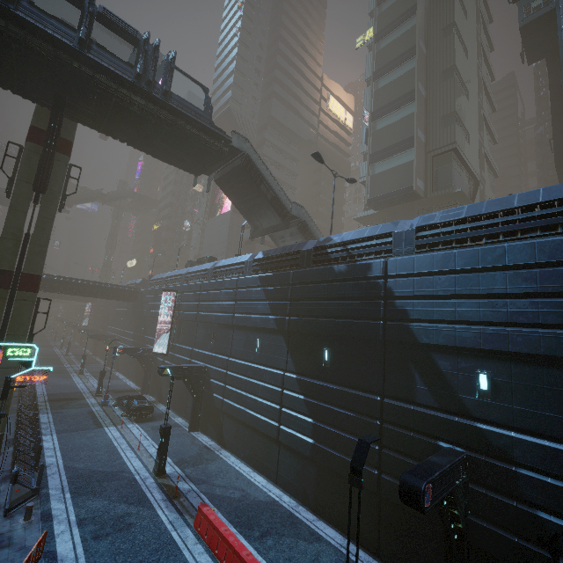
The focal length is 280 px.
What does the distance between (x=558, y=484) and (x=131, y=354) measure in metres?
32.2

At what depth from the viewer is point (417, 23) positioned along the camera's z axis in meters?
33.4

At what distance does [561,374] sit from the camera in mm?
8148

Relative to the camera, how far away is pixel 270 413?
16312 mm

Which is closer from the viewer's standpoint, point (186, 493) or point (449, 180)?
point (186, 493)

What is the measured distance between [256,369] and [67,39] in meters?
20.3

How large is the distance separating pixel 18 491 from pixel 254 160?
22727mm

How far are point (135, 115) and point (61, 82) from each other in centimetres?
357

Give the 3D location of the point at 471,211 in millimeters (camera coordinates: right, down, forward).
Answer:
(7481, -2760, 11109)

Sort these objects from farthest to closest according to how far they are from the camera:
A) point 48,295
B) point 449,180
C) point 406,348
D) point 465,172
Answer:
point 48,295
point 465,172
point 449,180
point 406,348

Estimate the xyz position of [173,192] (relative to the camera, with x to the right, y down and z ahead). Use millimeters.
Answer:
(-26605, -22045, 69500)

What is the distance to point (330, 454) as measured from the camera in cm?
1298

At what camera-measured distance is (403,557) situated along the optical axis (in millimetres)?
10266

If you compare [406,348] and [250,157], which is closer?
[406,348]

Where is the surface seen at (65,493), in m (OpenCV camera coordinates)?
(-9.93, 9.77, 12.95)

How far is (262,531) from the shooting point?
38.5 ft

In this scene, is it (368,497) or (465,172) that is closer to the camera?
(368,497)

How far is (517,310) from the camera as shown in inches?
353

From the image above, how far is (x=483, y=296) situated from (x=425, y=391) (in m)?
4.06

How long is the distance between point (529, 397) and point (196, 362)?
21545 mm

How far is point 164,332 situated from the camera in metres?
31.0

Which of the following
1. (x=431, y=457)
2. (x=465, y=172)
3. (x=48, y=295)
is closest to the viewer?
(x=431, y=457)

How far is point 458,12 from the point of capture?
113 feet
